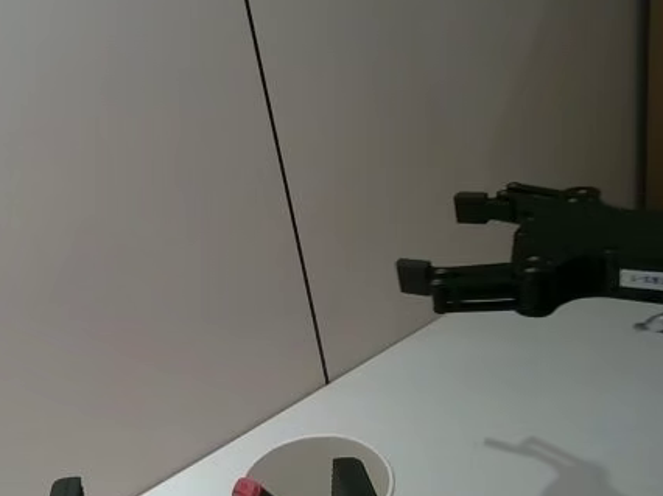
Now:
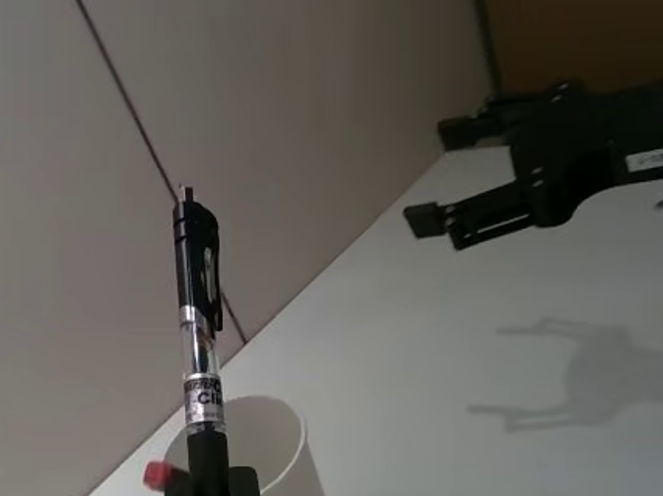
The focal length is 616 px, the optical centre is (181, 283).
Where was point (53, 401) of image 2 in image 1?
[128, 405]
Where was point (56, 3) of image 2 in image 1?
[217, 34]
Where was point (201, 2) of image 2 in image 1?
[349, 56]
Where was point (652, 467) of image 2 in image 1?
out of view
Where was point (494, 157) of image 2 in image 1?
hidden
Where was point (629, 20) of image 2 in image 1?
out of view
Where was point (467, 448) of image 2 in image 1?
out of view
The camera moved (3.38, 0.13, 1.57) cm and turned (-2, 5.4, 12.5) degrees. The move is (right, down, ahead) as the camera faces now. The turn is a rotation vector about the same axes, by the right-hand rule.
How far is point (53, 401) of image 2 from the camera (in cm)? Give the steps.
Same point in image 1: (128, 405)
Lens distortion: small
Without the rotation = (128, 405) rotated by (2, -5.4, -12.5) degrees = (95, 399)
Disparity in x = 95 - 53 = 42 px
Pixels from centre = 95 - 181 = -86 px
Depth = (focal length × move right - pixels from centre × move ahead) / disparity = (616 × 3.38 - (-86) × 1.57) / 42 = (2082.08 - (-135.02)) / 42 = 2217.1 / 42 = 52.8 cm
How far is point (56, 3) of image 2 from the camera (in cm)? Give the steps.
Same point in image 1: (217, 34)
Lens distortion: small
Without the rotation = (217, 34) rotated by (2, -5.4, -12.5) degrees = (101, 12)
Disparity in x = 101 - 56 = 45 px
Pixels from centre = 101 - 181 = -80 px
Depth = (focal length × move right - pixels from centre × move ahead) / disparity = (616 × 3.38 - (-80) × 1.57) / 45 = (2082.08 - (-125.6)) / 45 = 2207.68 / 45 = 49.1 cm
